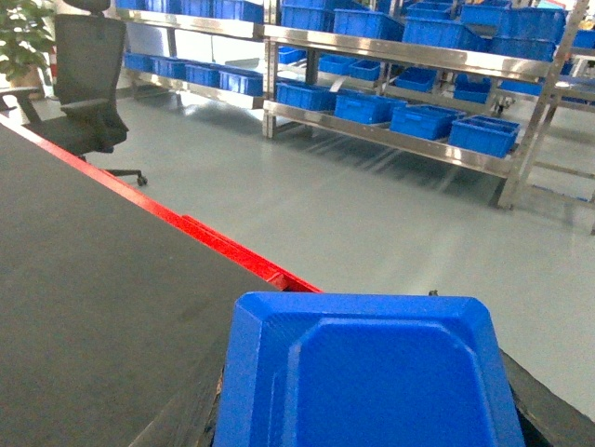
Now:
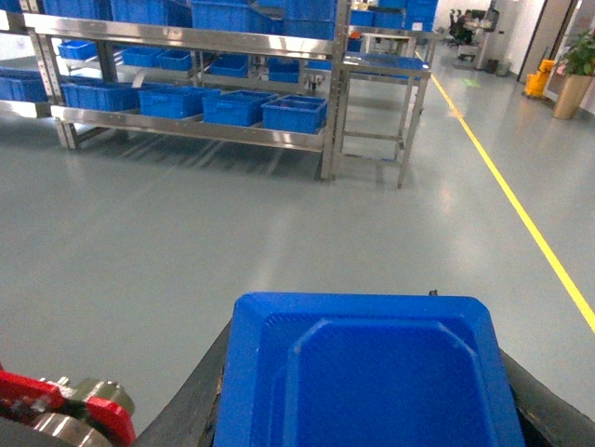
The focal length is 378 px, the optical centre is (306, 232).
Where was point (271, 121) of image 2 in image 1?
[458, 138]
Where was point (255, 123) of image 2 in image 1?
[440, 138]
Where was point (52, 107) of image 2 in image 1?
[265, 101]
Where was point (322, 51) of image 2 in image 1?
[534, 73]
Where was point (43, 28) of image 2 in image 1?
[276, 37]
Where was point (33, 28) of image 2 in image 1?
[268, 36]
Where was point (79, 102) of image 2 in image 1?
[286, 100]
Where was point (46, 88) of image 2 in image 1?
[263, 86]
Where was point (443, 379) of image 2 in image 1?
on the gripper
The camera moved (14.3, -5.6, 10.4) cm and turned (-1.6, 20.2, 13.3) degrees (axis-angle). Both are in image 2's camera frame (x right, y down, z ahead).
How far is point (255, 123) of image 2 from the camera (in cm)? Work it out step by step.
Match in image 1: (440, 138)
Lens distortion: small
With the camera's turn undone = (440, 138) rotated by (1.6, -20.2, -13.3) degrees = (278, 119)
Parallax in x = 278 − 255 = 23 px
Pixels from centre = 278 − 306 = -28 px
Depth = (focal length × move right − pixels from centre × move ahead) / parallax = (378 × 14.3 − (-28) × 10.4) / 23 = (5405.4 − (-291.2)) / 23 = 5696.6 / 23 = 247.7 cm
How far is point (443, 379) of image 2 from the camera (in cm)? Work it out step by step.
Match in image 1: it moves with the camera, so can't triangulate
Depth by eye ≈ 6.4 cm
